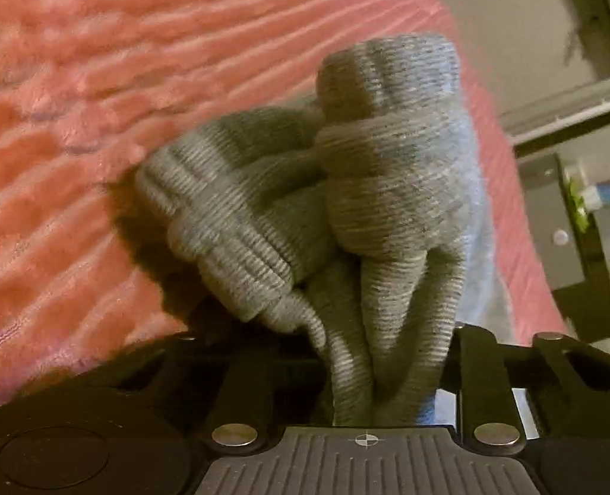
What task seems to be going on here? A grey knitted garment seems to be getting picked up or handled on a soft cover.
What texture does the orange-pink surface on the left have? It has a soft, fuzzy look with rows of raised ridges.
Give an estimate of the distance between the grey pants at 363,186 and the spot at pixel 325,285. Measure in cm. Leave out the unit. 2.4
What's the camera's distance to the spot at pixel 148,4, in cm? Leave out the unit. 12.2
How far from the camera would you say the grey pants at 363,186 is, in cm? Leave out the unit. 8.7
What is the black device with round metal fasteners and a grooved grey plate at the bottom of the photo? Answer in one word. Gripper
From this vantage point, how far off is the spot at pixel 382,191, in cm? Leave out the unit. 8.6
